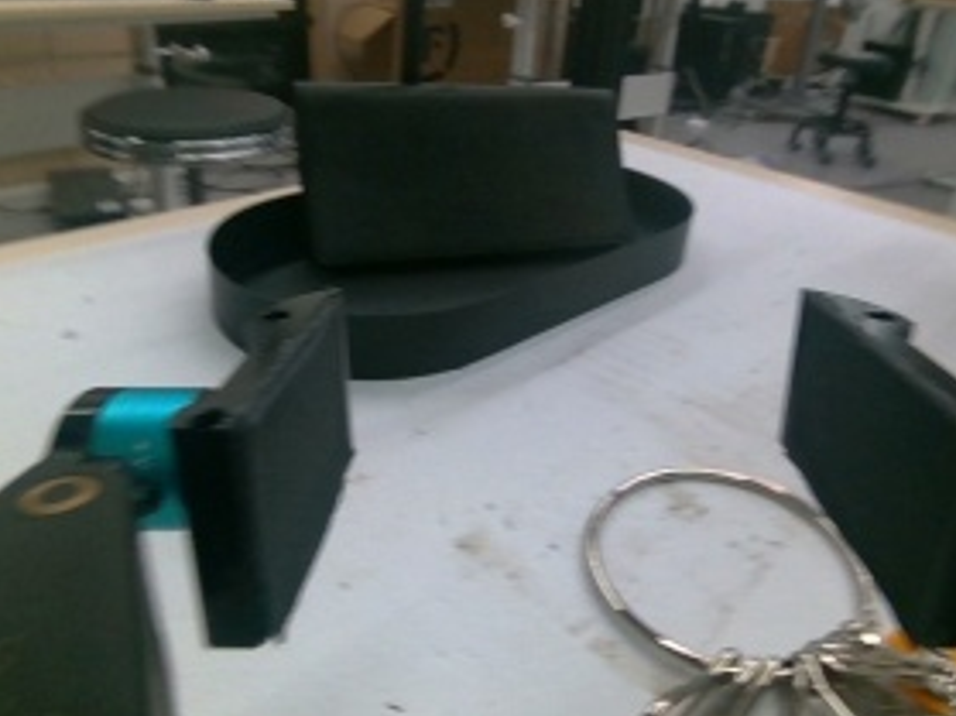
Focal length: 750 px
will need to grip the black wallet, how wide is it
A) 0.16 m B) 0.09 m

B

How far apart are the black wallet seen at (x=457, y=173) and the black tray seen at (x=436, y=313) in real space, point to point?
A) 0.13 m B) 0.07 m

A

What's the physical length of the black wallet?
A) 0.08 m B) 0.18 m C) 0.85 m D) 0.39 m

B

